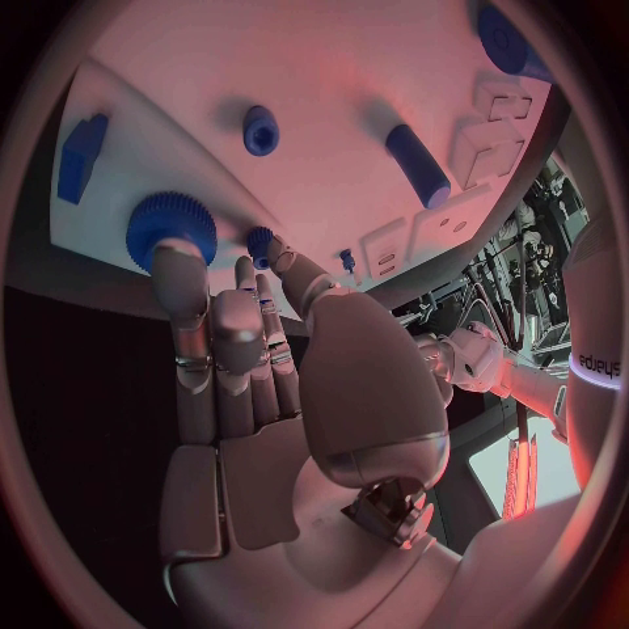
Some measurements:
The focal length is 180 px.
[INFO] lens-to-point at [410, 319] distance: 138.6 cm
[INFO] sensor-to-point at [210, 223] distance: 9.2 cm
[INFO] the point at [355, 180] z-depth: 10.2 cm
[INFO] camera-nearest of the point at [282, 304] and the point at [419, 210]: the point at [419, 210]
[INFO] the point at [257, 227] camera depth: 12.0 cm
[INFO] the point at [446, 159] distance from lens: 9.2 cm
